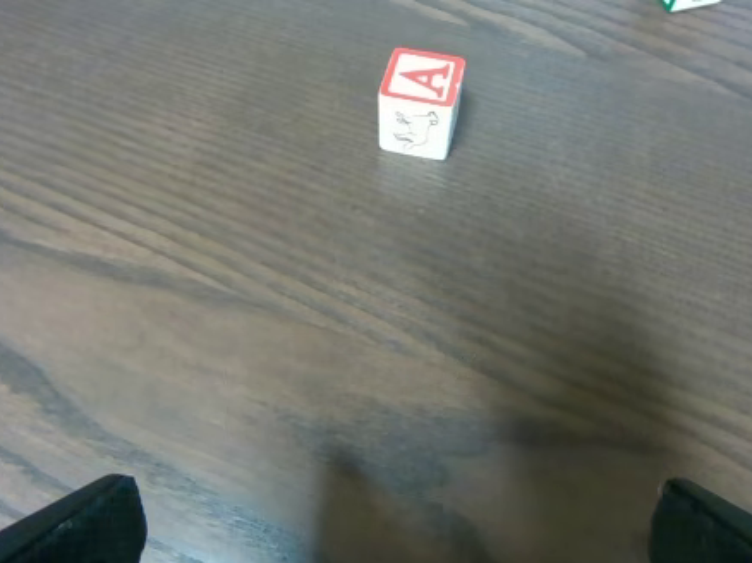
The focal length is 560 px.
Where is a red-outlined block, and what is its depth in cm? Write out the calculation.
Position in the image: (424, 74)
Edge pixels: (387, 70), (459, 83)
Size in the image = sqrt((459 - 387)^2 + (83 - 70)^2) = 73 px
True size ≈ 3.0 cm
Depth = focal length * true size / size in the image = 560 * 3.0 / 73 = 23.0 cm
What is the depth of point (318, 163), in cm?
24.1
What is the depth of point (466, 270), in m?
0.22
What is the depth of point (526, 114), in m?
0.26
